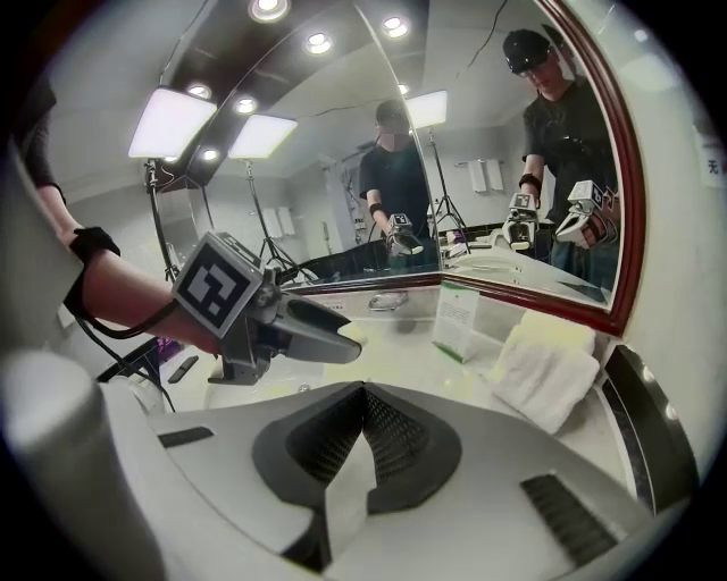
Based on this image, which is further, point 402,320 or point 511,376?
point 402,320

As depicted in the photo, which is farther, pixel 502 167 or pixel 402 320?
pixel 502 167

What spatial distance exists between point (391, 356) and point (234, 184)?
2.165m

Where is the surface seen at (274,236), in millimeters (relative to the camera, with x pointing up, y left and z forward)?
(665, 1071, 1791)

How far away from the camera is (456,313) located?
1.008 ft

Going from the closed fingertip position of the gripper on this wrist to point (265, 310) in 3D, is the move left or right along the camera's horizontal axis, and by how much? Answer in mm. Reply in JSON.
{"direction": "left", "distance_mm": 85}

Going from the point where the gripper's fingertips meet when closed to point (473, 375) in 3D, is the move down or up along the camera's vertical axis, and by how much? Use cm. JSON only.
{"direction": "down", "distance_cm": 9.5}

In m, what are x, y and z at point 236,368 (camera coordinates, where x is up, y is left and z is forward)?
(-0.079, 0.136, 0.146)

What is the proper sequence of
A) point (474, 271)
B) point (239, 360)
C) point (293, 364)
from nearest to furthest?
point (239, 360) → point (474, 271) → point (293, 364)

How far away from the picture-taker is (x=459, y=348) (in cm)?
29.9

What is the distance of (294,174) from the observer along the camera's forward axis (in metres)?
1.882

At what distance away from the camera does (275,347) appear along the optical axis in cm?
14.9

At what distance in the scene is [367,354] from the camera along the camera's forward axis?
0.402 metres

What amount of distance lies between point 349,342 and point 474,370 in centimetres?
25.2

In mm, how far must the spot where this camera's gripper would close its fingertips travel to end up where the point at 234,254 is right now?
129

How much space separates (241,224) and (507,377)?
2.130m

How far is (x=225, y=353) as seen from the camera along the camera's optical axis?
0.414 ft

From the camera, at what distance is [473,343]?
1.095ft

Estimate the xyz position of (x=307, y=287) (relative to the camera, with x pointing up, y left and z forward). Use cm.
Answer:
(2.2, 22.2, 62.1)

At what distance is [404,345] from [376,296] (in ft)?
0.543

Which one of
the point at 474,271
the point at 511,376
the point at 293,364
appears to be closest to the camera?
the point at 511,376

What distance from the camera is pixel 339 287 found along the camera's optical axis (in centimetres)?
55.8

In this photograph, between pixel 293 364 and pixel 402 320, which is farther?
pixel 293 364

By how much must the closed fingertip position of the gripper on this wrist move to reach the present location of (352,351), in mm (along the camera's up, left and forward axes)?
(-9, 7, 69)

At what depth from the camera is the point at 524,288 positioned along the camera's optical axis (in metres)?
0.233

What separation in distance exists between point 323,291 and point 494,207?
2.207m

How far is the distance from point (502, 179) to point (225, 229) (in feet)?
9.978
